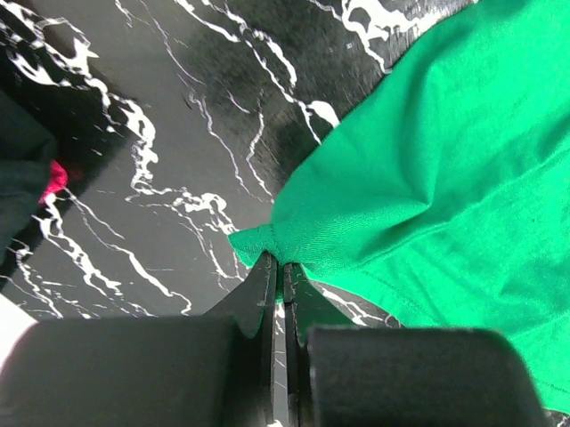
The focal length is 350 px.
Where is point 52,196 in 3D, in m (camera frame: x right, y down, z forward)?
(-0.184, -0.016, 0.270)

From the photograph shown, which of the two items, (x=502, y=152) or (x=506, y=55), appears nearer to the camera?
(x=506, y=55)

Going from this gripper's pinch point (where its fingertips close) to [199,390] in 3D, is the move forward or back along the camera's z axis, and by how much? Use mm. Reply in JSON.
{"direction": "back", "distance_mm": 109}

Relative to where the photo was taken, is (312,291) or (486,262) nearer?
(312,291)

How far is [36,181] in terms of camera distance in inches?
8.41

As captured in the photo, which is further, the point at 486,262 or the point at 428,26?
the point at 486,262

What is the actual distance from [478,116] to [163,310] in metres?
0.284

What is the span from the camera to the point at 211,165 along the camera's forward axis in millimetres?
238

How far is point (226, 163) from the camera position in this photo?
0.236 metres

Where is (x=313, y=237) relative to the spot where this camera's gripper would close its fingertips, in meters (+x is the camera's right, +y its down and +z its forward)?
(0.014, -0.010, 0.008)

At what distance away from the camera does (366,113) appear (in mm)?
200

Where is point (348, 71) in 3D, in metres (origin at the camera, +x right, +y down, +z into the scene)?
(0.036, -0.084, 0.199)

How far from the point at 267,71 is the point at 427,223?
134 mm

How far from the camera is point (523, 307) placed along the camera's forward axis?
24.2cm

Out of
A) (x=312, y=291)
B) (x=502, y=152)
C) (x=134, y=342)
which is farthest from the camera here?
(x=502, y=152)

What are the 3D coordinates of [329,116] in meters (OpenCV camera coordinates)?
(0.027, -0.061, 0.212)

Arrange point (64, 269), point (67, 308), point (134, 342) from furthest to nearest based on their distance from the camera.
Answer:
point (67, 308)
point (64, 269)
point (134, 342)

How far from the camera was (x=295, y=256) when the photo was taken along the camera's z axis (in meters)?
0.148

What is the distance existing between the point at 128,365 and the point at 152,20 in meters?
0.223

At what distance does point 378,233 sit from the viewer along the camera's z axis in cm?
20.5

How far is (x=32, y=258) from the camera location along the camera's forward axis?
303 mm

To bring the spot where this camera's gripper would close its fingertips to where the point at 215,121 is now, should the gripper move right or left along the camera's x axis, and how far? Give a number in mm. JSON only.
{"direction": "left", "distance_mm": 44}

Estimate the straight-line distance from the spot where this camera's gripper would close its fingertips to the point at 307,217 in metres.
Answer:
0.027

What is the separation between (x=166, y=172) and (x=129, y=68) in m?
0.069

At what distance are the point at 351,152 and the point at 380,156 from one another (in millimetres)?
18

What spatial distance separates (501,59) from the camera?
7.17 inches

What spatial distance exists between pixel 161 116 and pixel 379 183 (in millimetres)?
146
